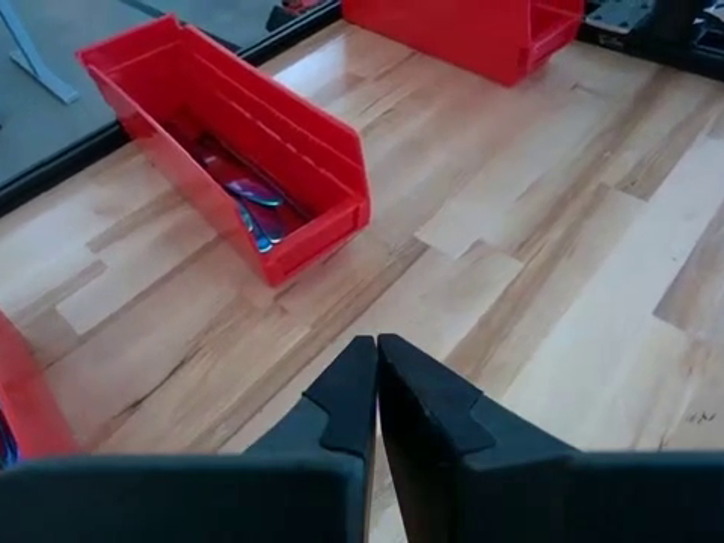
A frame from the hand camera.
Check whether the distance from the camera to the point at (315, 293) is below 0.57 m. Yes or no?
Yes.
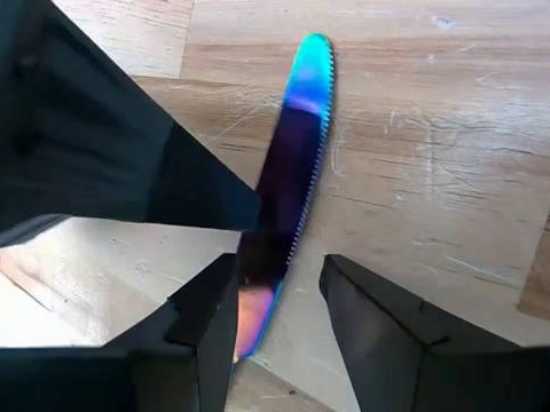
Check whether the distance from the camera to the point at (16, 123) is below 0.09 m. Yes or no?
Yes.
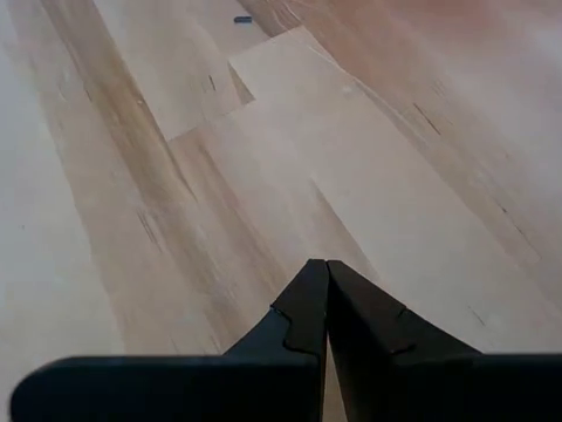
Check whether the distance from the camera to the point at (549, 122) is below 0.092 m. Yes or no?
No.
